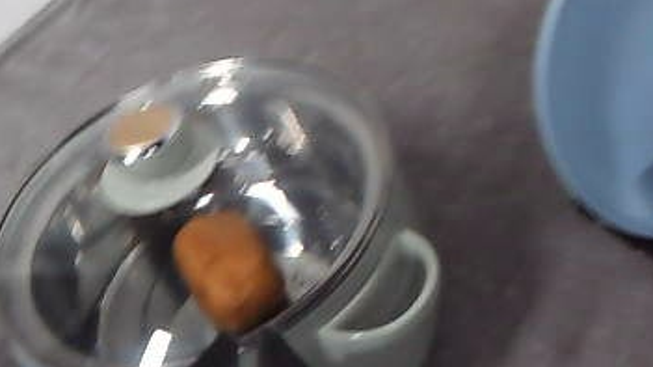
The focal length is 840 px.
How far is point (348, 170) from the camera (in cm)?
49.0
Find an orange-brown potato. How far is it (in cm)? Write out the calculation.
Location: (222, 258)
Opposite edges: (192, 290), (264, 247)
Size in pixels = √((264 - 192)² + (290 - 247)²) = 84 px
True size ≈ 4.9 cm
Distance from the camera = focal length × true size / size in pixels = 840 × 4.9 / 84 = 49.0 cm
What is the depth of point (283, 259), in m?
0.553
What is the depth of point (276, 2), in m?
0.874
